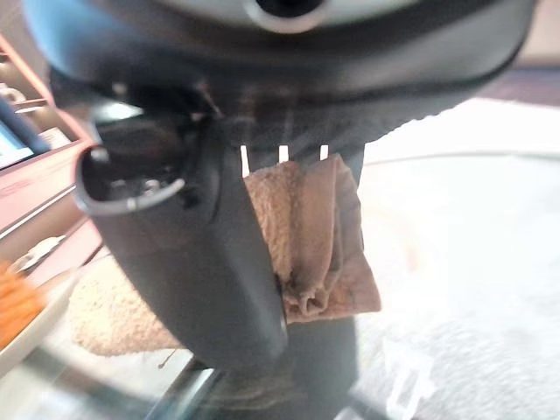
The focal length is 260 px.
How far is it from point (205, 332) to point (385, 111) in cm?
7.0

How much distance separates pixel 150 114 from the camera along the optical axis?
0.162 ft

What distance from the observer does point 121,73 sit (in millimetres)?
45

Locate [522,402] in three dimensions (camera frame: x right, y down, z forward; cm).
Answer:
(8.3, 6.1, 8.8)

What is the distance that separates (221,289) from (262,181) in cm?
4.5

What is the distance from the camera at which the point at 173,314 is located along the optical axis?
6.6cm

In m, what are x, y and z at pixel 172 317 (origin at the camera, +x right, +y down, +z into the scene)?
(-0.027, 0.024, 0.067)

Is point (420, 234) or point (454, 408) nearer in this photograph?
point (454, 408)

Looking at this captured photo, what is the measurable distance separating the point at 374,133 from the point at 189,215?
0.051 m

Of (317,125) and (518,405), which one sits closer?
(317,125)

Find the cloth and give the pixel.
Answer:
(319, 236)

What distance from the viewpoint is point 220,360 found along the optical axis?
0.080m

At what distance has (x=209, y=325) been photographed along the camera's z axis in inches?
2.74

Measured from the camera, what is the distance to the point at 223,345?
76 mm

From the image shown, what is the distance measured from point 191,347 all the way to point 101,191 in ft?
0.168

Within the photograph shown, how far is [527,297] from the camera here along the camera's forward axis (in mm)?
110

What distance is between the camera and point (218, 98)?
51mm

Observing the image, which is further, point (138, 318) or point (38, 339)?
point (38, 339)
